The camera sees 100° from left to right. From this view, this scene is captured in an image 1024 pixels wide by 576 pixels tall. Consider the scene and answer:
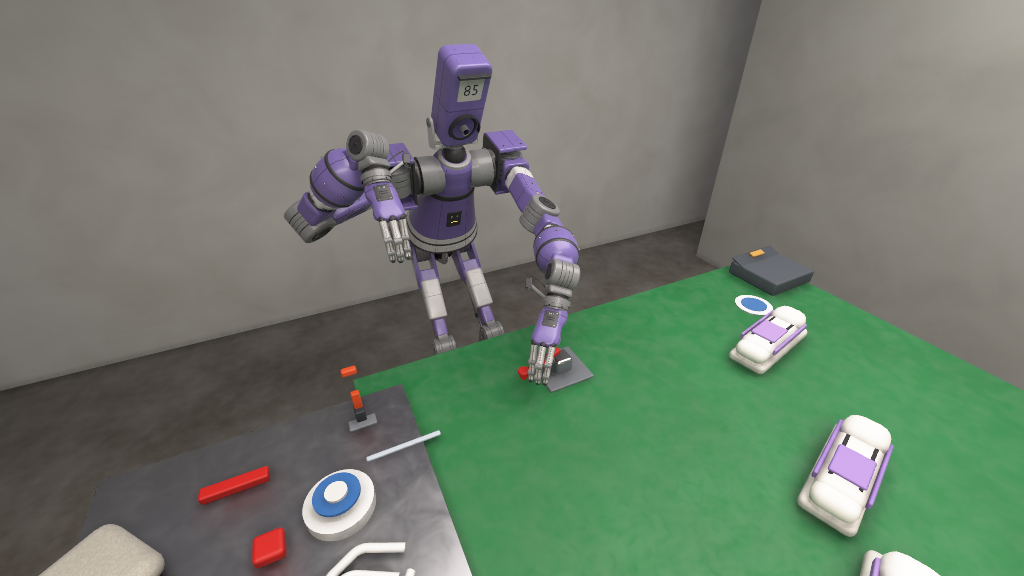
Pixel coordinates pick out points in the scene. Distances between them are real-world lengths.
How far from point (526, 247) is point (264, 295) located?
1.697m

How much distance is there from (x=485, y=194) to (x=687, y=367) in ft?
6.346

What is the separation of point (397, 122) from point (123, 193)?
1.298 metres

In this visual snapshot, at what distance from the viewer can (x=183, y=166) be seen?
2.020 metres

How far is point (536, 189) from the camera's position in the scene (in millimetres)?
1311

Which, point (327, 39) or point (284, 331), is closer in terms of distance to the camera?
point (327, 39)

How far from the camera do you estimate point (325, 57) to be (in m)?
2.054

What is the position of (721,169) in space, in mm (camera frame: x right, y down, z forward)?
(1412, -799, 2908)

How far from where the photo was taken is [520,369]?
3.311 feet

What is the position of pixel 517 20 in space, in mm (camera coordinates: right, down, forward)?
(30, -1457, 2349)

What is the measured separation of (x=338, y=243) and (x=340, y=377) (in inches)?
31.22

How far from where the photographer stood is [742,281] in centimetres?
150.8

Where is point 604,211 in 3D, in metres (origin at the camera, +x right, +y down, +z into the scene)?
(0.706, -0.584, 3.295)

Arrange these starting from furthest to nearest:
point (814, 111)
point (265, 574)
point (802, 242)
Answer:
point (802, 242), point (814, 111), point (265, 574)

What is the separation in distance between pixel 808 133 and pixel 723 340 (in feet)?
5.934

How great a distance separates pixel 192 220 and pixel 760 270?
8.334 feet

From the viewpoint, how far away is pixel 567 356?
3.647 feet

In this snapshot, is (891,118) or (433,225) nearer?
(433,225)

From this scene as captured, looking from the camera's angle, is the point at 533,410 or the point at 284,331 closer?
the point at 533,410

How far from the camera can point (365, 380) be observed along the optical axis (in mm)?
1110

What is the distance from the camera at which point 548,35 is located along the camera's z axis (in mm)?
2462

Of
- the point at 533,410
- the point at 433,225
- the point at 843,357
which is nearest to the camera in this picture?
the point at 533,410

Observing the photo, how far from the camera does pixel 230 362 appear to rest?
230.9cm
